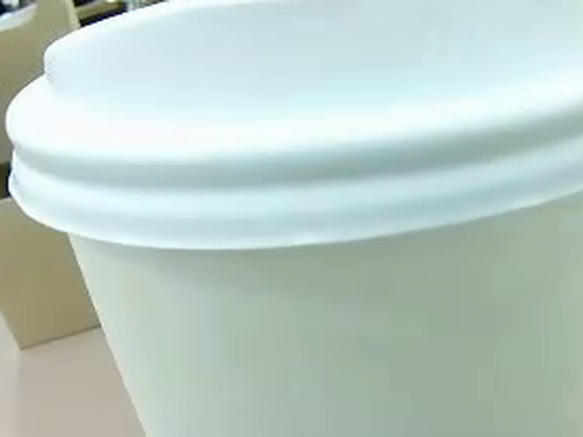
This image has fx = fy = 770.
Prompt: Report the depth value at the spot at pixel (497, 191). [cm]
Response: Approx. 5.9 cm.

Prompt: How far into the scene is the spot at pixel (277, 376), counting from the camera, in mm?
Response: Approx. 71 mm.

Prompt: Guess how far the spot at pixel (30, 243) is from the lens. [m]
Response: Approx. 0.414 m.

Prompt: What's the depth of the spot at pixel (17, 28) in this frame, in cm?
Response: Approx. 45.7 cm.

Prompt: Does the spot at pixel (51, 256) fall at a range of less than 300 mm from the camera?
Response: No.

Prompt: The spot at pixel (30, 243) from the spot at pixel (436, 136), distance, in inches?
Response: Approx. 15.4 in.

